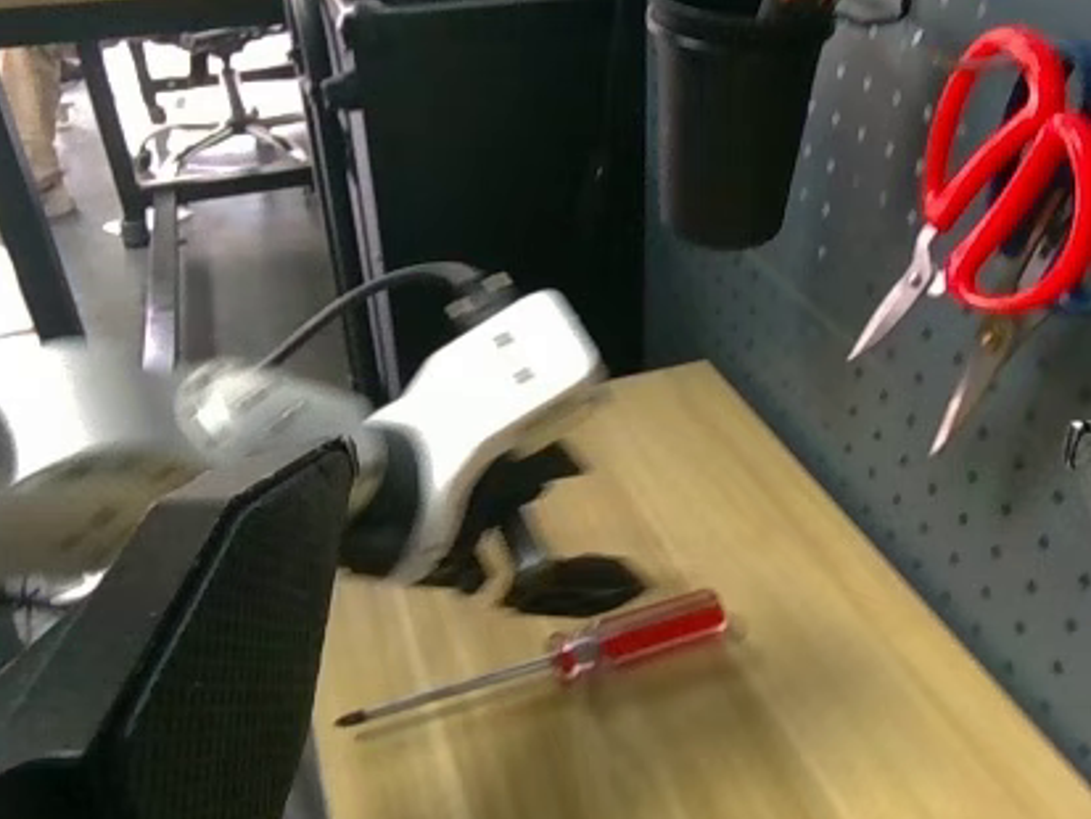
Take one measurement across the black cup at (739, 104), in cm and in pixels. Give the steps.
Real size ≈ 6.4 cm
Edges: (659, 104), (807, 104)
Apparent size = 807 - 659 = 148 px
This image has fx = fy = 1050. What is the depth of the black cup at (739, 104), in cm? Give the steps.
Distance = focal length * real size / apparent size = 1050 * 6.4 / 148 = 45.4 cm
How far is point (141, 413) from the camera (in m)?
0.291
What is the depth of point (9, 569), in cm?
28.7
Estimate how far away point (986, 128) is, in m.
0.402
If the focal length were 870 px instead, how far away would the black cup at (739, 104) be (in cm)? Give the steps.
Distance = focal length * real size / apparent size = 870 * 6.4 / 148 = 37.6 cm
